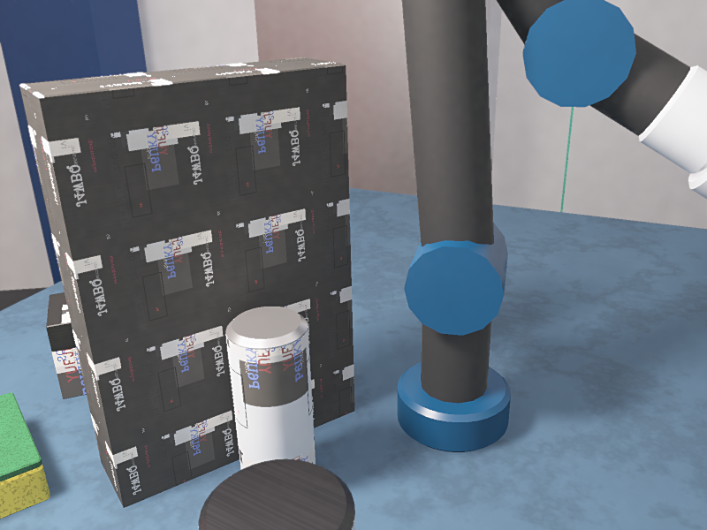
Assess if the point at column 295, row 299 is at a larger distance from the camera than the can at column 271, row 385.
Answer:
Yes.
How far is the point at column 172, row 480 away from the can at column 271, row 385? No need to be exact. Spell it out.
Answer:
Thirteen centimetres.
The box at column 194, row 246 — depth? No need to be exact. Spell it out.
Answer:
Forty-four centimetres.
Find the depth of the point at column 112, row 338. No need to be exact. Spell it out.
Answer:
Forty-two centimetres.
What's the camera's distance to the point at column 128, row 137? No need to be exact. Spell it out.
Answer:
Thirty-nine centimetres.
The point at column 172, row 480 vs the point at column 565, row 110: is the first one farther from the camera?
Answer:
No.
Depth check: is the point at column 251, row 326 in front of the point at column 413, row 360 from the camera's point of view?
Answer:
Yes.
how far away is the point at column 413, row 360 from the box at column 194, row 246
No need to be exact. Spell it out.
Answer:
Twenty-eight centimetres.
